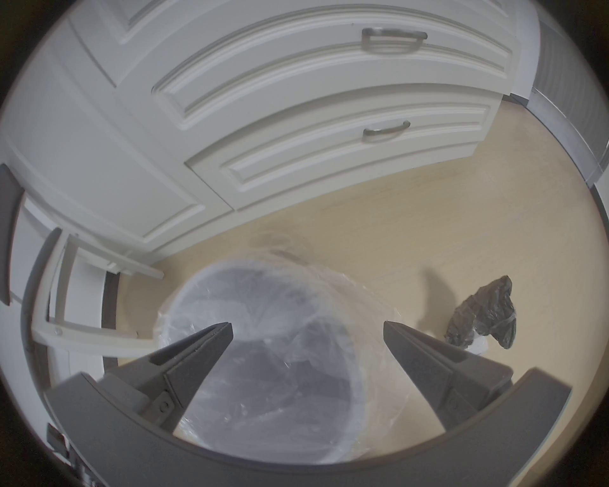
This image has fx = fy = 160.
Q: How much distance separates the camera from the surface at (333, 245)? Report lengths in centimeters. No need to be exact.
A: 39cm.
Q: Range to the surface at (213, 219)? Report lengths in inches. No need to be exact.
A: 17in.
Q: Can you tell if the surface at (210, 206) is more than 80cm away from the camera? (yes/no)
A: No.
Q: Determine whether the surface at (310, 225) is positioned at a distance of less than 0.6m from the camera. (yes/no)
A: Yes.
